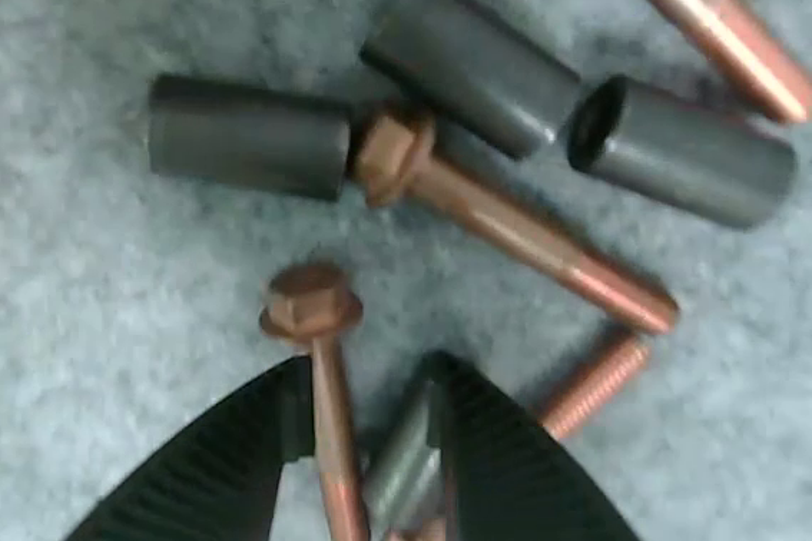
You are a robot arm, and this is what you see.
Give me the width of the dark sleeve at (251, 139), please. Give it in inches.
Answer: 0.7 inches
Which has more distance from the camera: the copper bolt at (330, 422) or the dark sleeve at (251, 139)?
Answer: the copper bolt
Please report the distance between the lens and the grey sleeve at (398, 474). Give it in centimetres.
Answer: 13.6 centimetres
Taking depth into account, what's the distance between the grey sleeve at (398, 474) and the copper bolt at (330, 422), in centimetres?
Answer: 1.8 centimetres
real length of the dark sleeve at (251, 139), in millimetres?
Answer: 34 millimetres
